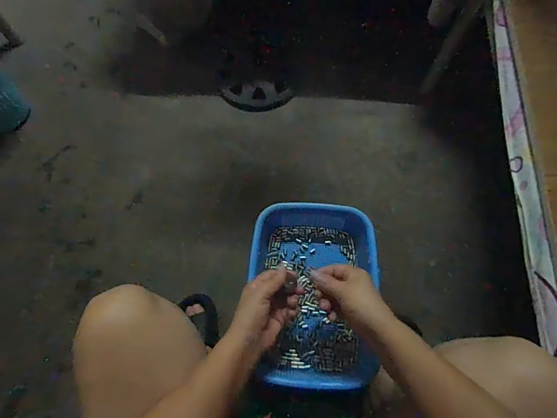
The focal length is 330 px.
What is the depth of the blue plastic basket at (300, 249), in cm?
55.7
